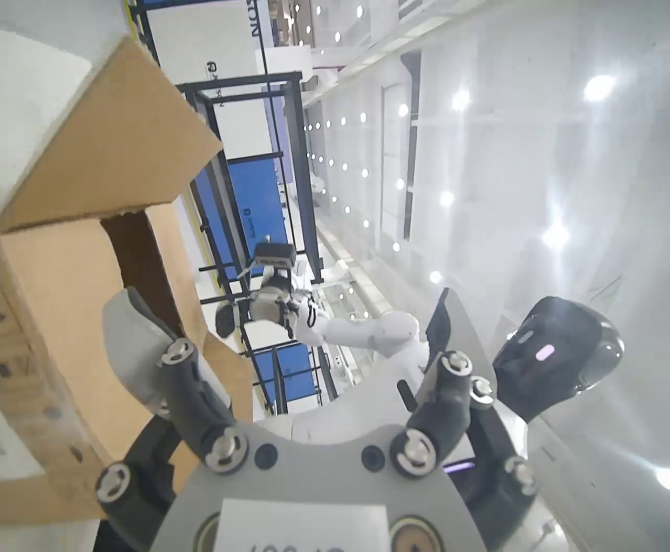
(1) From the camera, how far is the point at (529, 167)? (in feet) Roughly is fine. Digits only.
Solution: 13
(2) Depth-wise, the box @ (67, 252) or the point at (479, 256): which comes first?
Solution: box @ (67, 252)
(3) For this image, determine the depth of the point at (173, 33). (in feet) Roughly is fine. Digits only.
Solution: 7
(4) Depth reading at the point at (477, 19)? (in feet) Roughly is fine. Digits only.
Solution: 13
(5) Checking: how far is the point at (482, 286) from my camera right now? (in feet) Roughly is fine. Digits only.
Solution: 17
(6) From this vantage point, how far off is the point at (424, 66)? (in feet) Roughly is fine. Digits only.
Solution: 16
(7) Check whether the distance from the camera to the point at (462, 471) exceeds 3 feet. Return a boolean.
Solution: false
